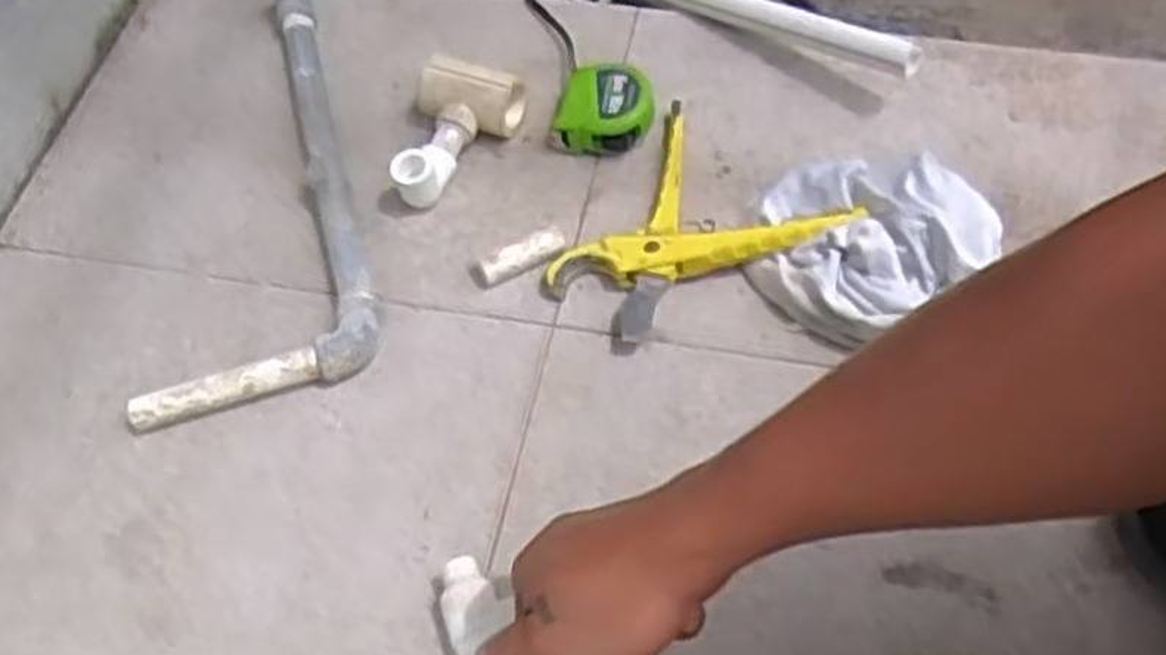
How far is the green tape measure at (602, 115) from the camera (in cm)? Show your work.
Edge pixels: (554, 111), (655, 111)
Actual size across the line of sight ≈ 7.2 cm
Apparent size = 655 − 554 = 101 px
Focal length ≈ 1080 px
Depth = focal length × actual size ÷ apparent size = 1080 × 7.2 ÷ 101 = 77.0 cm
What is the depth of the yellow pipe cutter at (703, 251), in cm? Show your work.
Edge pixels: (680, 102), (542, 285)
Actual size across the line of sight ≈ 14.9 cm
Apparent size = √((680 − 542)² + (285 − 102)²) = 229 px
Depth = focal length × actual size ÷ apparent size = 1080 × 14.9 ÷ 229 = 70.3 cm
